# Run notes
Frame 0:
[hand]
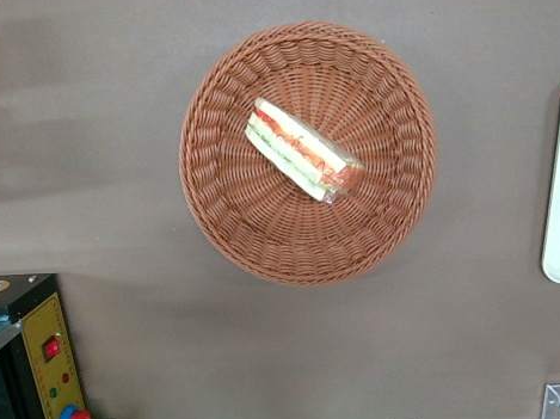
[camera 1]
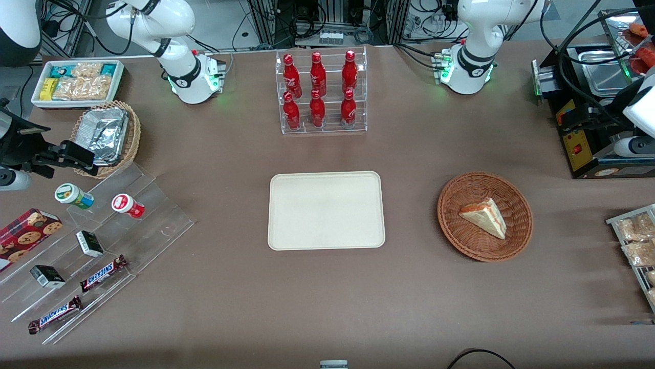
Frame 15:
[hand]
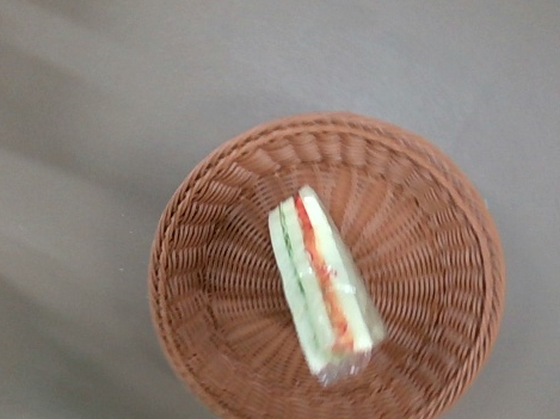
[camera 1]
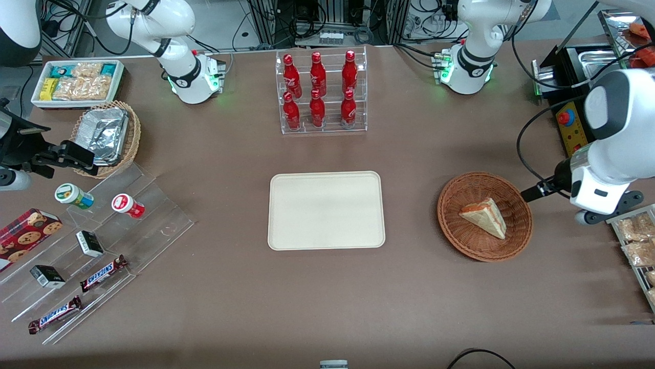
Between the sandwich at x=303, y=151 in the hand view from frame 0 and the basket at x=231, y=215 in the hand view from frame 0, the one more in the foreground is the sandwich.
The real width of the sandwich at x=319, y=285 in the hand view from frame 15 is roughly 56 mm.
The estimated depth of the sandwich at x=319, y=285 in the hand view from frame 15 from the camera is 335 mm.
